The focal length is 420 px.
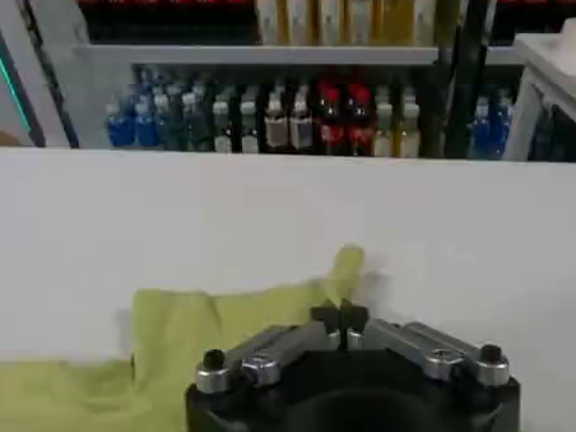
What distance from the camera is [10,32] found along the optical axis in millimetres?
1700

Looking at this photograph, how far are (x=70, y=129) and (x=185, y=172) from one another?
2.846ft

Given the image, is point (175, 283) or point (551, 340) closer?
point (551, 340)

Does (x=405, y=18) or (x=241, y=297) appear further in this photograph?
(x=405, y=18)

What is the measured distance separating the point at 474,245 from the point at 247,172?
7.55 inches

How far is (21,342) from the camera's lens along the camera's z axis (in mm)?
230

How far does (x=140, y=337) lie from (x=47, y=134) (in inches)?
79.24

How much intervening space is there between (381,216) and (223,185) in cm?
13.1

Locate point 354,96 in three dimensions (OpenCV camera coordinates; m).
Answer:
(0.171, -0.303, 1.048)

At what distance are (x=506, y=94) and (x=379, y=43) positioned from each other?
15.54 inches

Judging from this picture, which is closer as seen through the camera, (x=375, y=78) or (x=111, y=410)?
(x=111, y=410)

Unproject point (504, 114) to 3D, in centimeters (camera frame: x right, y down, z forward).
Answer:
(56.5, -26.7, 104.1)

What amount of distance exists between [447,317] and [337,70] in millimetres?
1048

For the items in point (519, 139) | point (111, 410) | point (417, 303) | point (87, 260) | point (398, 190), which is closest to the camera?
point (111, 410)

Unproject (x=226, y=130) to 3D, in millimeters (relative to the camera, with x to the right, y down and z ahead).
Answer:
(-164, -229, 1144)

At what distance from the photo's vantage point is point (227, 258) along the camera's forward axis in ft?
0.897

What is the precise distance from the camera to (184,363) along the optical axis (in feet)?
0.699

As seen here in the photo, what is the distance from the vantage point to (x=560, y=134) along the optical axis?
3.312 feet

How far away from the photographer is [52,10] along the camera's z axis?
100.4 cm

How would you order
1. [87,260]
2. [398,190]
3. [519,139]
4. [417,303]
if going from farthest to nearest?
[519,139]
[398,190]
[87,260]
[417,303]

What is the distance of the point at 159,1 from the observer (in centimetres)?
99.4

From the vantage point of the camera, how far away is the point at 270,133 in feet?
3.646

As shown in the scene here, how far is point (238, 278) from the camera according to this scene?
25.7 centimetres
